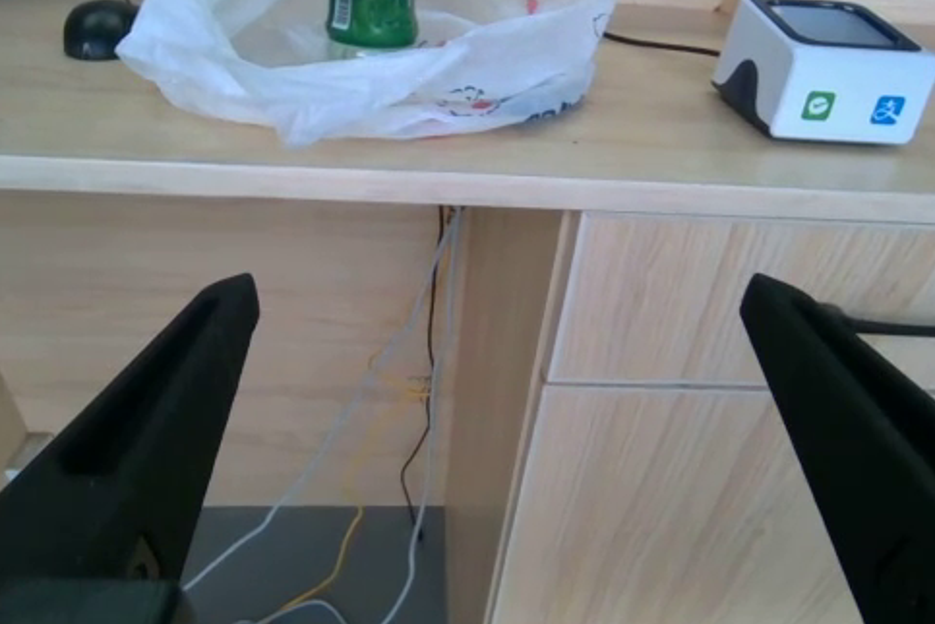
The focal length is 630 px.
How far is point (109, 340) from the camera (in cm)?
95.8
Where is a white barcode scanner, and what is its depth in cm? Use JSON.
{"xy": [827, 76], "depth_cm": 35.0}
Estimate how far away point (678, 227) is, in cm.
35.7
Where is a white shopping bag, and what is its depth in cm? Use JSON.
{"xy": [473, 57], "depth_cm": 34.1}
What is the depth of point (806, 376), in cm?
10.7
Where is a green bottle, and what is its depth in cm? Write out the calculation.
Location: (370, 24)
Endpoints: (330, 8), (413, 8)
Span in the image = 413 - 330 = 83 px
Physical span ≈ 5.7 cm
Depth = focal length * physical span / span in the image = 630 * 5.7 / 83 = 43.3 cm
